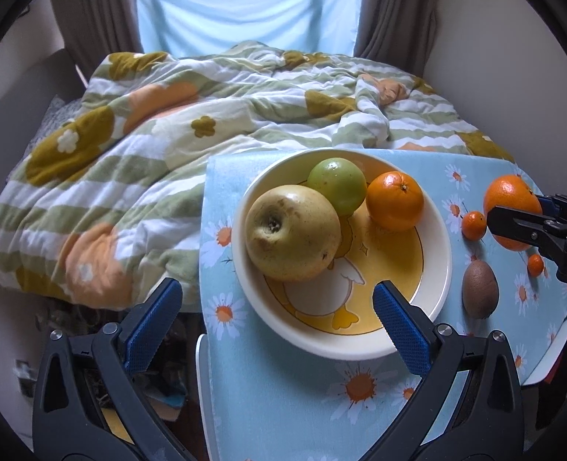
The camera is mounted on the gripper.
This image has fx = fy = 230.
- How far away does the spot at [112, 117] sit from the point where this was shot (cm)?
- approx. 45.0 cm
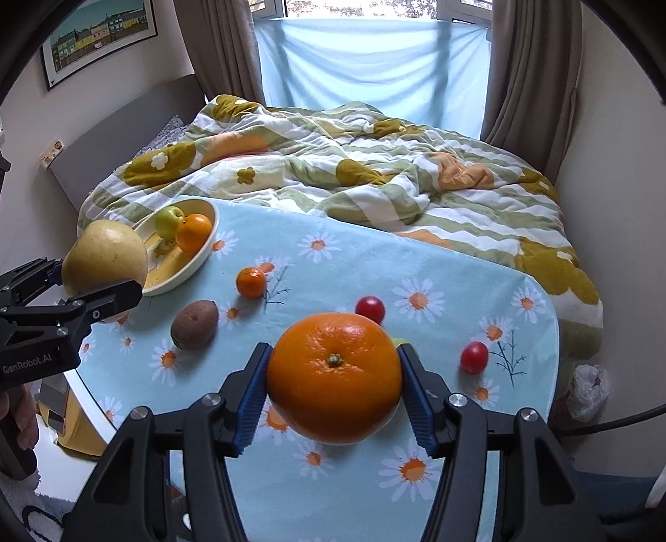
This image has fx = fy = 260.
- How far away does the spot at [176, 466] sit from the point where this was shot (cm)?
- approx. 17.0 cm
